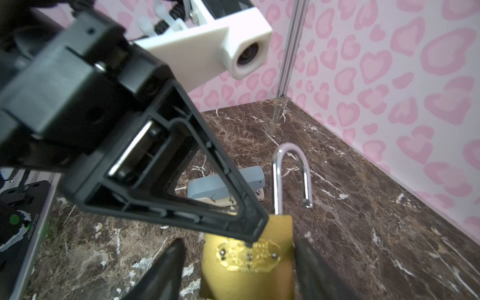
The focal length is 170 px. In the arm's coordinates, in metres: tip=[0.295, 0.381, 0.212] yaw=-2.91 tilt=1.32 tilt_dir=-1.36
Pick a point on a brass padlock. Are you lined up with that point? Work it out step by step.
Brass padlock: pixel (244, 272)
Where the gripper would land if lowered straight down: (236, 246)
Gap right in the image ≈ 0.003 m
Gap up in the image ≈ -0.012 m
Image right, in the arm's axes = (cos(yaw), sin(yaw)) = (cos(-2.91), sin(-2.91)) = (-0.973, -0.230)
Image up, in the arm's axes = (-sin(yaw), cos(yaw)) = (0.230, -0.973)
Move = gap right * image right + gap up * image up = 0.003 * (-0.973, -0.230) + (-0.012) * (0.230, -0.973) = (-0.006, 0.011) m
Target = tip + move = (0.295, 0.381) + (-0.006, 0.011) = (0.289, 0.392) m
Length of the move = sqrt((-0.006)^2 + 0.011^2) = 0.013 m
Lined up (within 0.02 m)? 0.013 < 0.02, so yes
